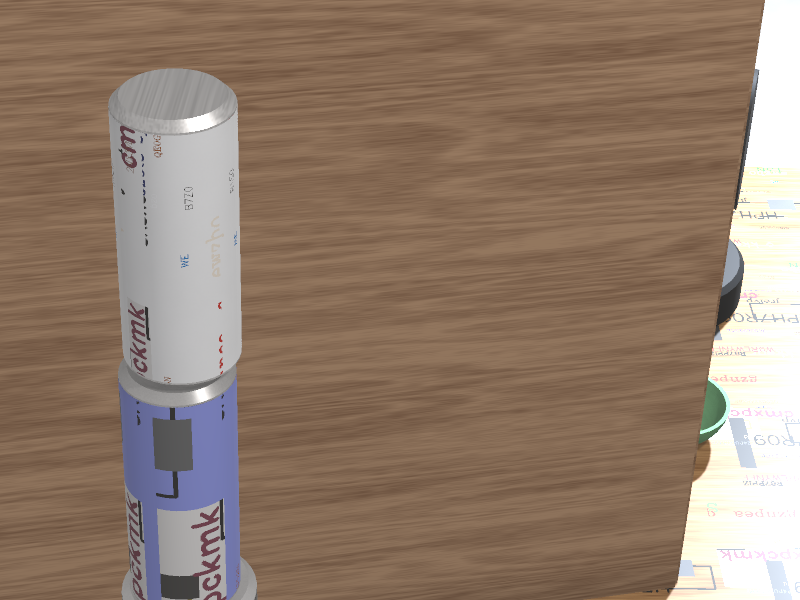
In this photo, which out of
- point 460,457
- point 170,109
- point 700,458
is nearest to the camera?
point 170,109

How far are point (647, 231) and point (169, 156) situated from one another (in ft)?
1.217

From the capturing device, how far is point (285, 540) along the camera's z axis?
3.735ft

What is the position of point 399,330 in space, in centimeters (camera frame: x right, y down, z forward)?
(0.0, 1.7, 107.1)

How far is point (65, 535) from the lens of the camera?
3.606ft

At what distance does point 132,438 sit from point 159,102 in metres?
0.165

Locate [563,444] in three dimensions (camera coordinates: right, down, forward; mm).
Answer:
(97, 86, 1145)

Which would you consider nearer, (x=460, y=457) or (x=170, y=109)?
(x=170, y=109)

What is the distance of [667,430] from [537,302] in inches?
5.37

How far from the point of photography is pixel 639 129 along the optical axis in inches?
40.61

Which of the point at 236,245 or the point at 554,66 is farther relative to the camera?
the point at 554,66

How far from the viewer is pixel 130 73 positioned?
94.6cm

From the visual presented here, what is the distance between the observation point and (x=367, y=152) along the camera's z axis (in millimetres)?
1002

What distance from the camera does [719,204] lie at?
1.071m

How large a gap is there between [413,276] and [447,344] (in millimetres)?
53

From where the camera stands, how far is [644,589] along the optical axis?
1229mm

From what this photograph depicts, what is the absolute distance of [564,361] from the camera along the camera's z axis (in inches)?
43.68
